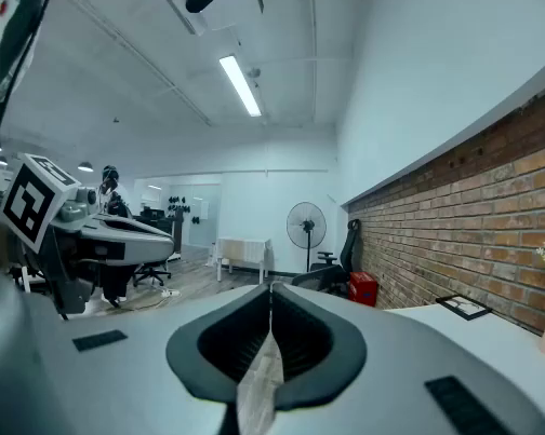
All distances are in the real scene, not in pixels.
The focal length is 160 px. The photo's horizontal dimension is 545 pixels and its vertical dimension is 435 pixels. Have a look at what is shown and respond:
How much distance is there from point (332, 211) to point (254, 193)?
1615mm

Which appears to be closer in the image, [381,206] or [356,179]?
[381,206]

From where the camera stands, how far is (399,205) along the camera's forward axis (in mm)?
1112

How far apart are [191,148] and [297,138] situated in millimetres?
2650

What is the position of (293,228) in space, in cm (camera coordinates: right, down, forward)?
(38.2, 19.8, 295.5)

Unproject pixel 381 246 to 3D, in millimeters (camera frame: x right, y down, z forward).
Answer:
(1073, 301, 1446)

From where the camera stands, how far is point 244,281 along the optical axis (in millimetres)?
2857

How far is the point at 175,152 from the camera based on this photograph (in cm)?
382.4

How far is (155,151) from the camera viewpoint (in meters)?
3.97

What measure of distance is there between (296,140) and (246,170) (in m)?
1.26

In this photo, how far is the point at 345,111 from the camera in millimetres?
2180

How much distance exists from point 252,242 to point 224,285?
2.872ft

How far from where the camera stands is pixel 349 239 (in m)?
2.22

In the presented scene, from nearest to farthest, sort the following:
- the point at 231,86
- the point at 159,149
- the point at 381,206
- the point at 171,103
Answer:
the point at 381,206, the point at 231,86, the point at 171,103, the point at 159,149

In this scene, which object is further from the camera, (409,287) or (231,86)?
(231,86)

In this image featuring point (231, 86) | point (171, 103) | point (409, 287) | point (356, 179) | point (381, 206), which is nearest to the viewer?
point (409, 287)

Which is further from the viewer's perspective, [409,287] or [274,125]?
[274,125]

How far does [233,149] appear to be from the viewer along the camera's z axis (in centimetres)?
351.2

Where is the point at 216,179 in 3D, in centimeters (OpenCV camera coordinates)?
(-138.6, -93.3, 388.7)

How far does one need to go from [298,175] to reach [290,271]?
193.4 cm

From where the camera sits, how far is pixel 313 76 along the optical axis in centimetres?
198.5

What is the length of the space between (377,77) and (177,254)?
4.81 metres

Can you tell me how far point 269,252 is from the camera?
10.753ft
